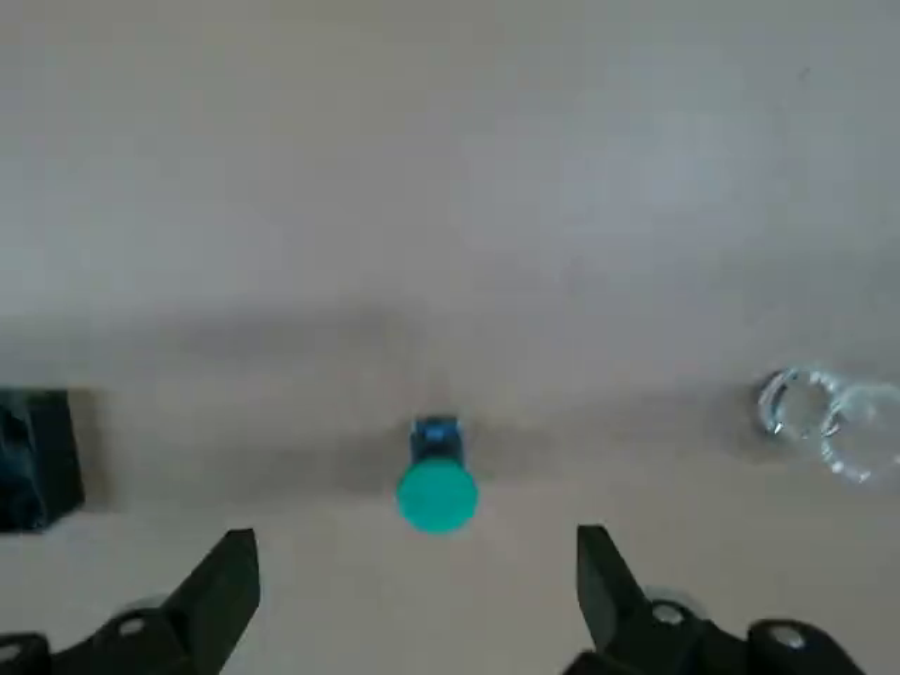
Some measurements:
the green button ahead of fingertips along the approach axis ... 10 cm.
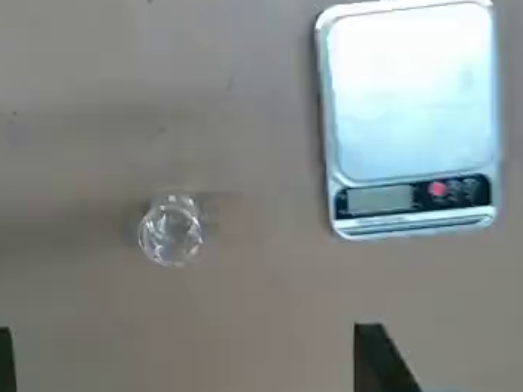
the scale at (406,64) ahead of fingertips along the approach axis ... 33 cm.
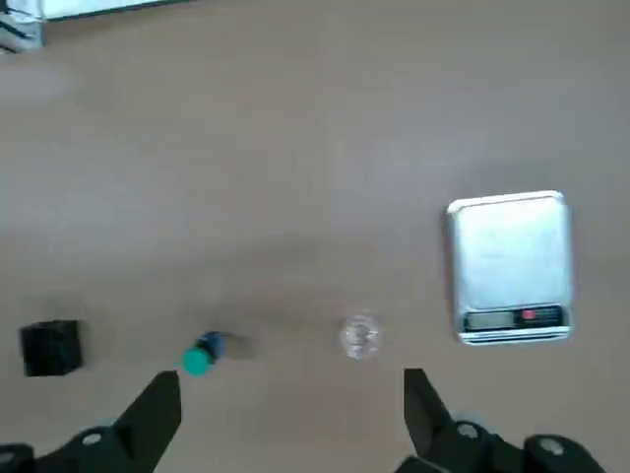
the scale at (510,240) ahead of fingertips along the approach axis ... 35 cm.
